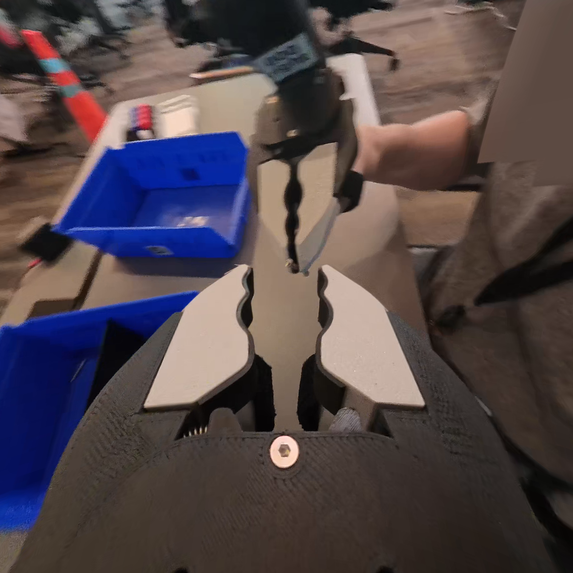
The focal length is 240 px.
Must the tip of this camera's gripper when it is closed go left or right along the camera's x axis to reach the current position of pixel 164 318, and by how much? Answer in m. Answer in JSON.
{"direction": "left", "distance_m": 0.172}

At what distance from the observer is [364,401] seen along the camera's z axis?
6.3cm

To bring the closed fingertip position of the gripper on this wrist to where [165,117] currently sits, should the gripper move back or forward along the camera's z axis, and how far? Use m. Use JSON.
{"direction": "forward", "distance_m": 0.524}

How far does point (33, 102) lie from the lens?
268.2cm

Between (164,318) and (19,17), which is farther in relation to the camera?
(19,17)

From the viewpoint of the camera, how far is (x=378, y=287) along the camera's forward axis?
361mm

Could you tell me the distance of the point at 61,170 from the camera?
200.9 centimetres

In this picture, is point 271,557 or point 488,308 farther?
point 488,308

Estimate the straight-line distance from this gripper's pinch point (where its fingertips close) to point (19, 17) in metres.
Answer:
3.170

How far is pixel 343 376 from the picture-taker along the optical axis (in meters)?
0.069

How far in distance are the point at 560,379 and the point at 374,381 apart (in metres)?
0.219

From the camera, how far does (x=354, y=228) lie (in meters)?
0.416

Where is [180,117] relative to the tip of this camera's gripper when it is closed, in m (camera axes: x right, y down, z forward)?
(-0.290, -0.452, 0.513)

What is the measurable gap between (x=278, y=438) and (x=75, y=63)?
4644 mm

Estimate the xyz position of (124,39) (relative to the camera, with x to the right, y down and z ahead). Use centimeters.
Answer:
(-200.7, -305.6, 297.5)

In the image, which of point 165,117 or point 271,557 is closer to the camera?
point 271,557

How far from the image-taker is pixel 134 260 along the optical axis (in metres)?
0.470

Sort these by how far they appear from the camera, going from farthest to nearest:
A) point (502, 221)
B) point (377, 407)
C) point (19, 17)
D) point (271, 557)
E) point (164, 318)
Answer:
1. point (19, 17)
2. point (164, 318)
3. point (502, 221)
4. point (377, 407)
5. point (271, 557)

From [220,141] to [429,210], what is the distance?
117.3 centimetres

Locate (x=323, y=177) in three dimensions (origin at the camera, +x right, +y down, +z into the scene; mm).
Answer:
(25, -76, 167)

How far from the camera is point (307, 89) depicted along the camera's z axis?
180 millimetres

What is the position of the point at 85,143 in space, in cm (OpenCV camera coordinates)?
(-177.7, -126.3, 212.6)

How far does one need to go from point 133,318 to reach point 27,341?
159mm

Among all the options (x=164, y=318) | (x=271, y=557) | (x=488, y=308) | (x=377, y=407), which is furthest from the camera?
(x=164, y=318)

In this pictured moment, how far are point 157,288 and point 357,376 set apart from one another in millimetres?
442

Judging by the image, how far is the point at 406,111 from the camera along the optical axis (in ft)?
5.216

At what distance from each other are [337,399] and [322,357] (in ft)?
0.040
